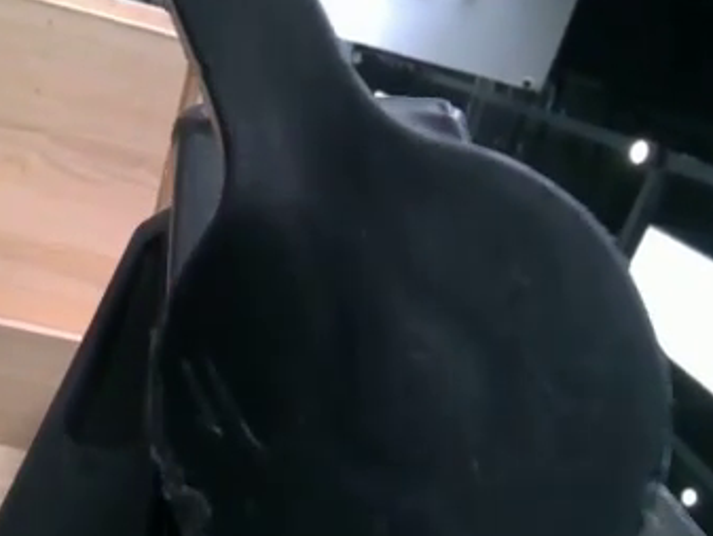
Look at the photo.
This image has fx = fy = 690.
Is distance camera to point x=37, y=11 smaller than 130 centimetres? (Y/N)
Y

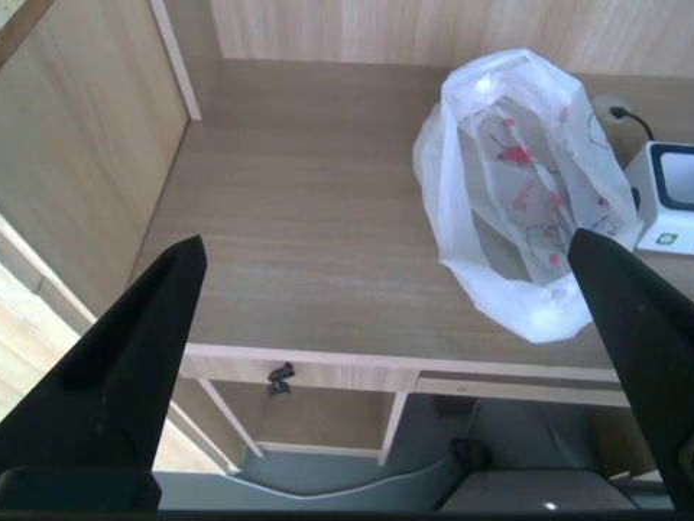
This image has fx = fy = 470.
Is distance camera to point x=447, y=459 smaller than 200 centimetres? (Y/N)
Y

